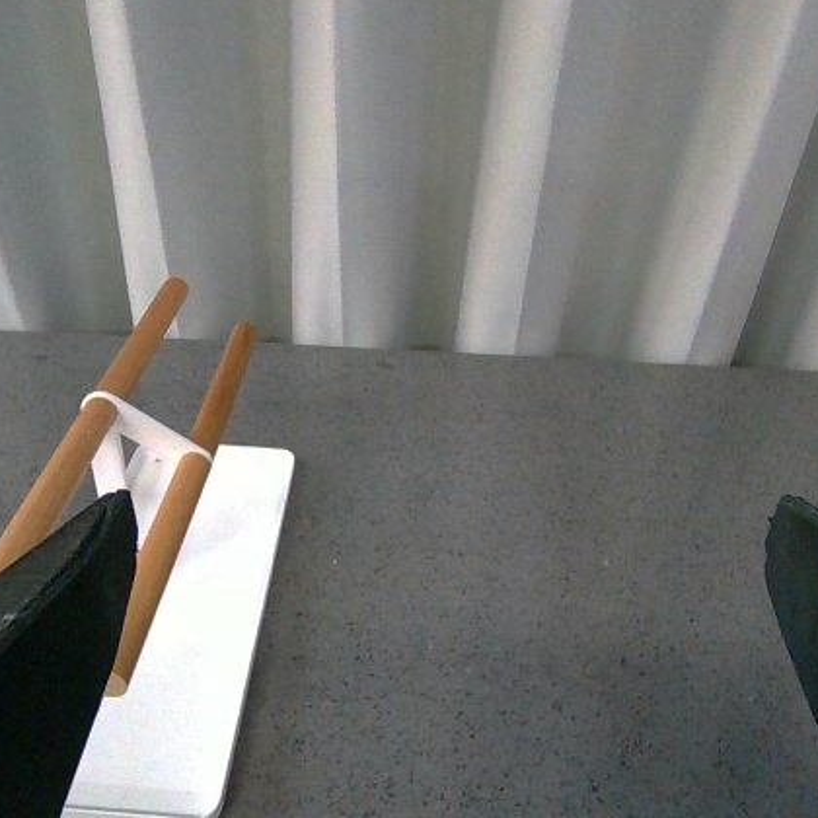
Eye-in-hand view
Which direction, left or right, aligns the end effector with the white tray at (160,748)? Left
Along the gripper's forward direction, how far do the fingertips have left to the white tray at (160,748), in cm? 14 cm
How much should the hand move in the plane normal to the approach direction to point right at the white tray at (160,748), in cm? Left by 11 cm, then down by 27 cm
